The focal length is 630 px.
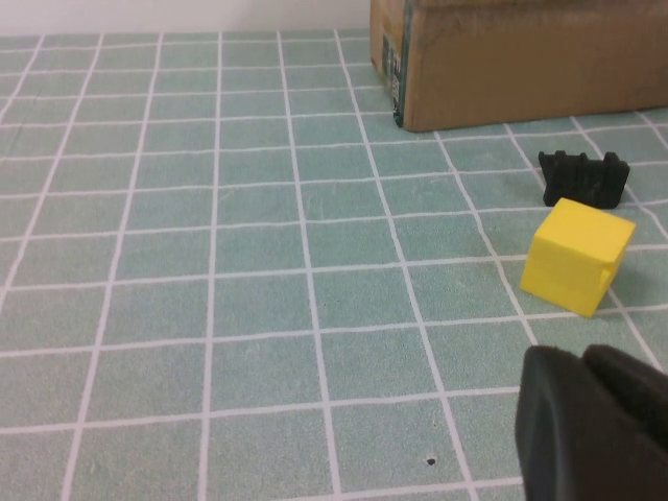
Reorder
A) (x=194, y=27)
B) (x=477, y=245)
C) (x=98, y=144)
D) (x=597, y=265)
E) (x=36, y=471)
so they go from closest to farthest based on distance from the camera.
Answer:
(x=36, y=471) → (x=597, y=265) → (x=477, y=245) → (x=98, y=144) → (x=194, y=27)

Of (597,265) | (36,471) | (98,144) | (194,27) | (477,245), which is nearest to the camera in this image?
(36,471)

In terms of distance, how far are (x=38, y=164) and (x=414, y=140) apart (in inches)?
9.68

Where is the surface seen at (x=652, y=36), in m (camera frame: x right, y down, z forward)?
(0.209, -0.149, 0.413)

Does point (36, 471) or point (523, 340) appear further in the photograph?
point (523, 340)

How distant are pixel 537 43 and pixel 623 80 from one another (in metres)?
0.076

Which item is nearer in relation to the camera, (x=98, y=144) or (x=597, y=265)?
(x=597, y=265)

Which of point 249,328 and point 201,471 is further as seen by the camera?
point 249,328

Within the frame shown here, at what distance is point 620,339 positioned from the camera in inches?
11.84

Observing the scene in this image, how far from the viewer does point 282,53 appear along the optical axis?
532mm

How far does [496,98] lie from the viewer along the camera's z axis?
0.428m

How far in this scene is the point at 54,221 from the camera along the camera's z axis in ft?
1.191

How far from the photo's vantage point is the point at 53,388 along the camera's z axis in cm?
27.7

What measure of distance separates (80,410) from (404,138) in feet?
0.892

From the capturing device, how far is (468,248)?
349 millimetres

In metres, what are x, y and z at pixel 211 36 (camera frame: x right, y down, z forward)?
(-0.104, -0.200, 0.556)

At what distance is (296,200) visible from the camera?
38.1 cm

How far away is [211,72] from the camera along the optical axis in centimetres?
50.5

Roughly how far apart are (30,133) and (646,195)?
0.401m

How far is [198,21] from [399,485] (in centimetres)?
45.3

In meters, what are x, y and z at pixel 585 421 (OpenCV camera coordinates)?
(0.026, 0.016, 0.064)

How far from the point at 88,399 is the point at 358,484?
0.121 meters

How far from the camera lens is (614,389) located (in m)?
0.083
